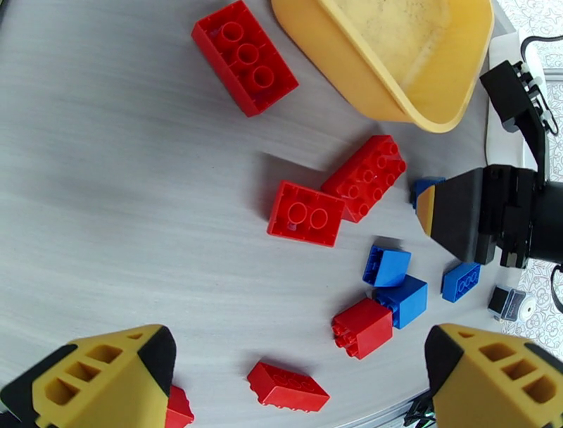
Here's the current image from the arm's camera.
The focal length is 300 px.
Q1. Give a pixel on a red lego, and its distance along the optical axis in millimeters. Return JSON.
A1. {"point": [179, 408], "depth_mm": 150}

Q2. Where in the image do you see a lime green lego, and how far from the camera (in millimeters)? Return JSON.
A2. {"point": null, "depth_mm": null}

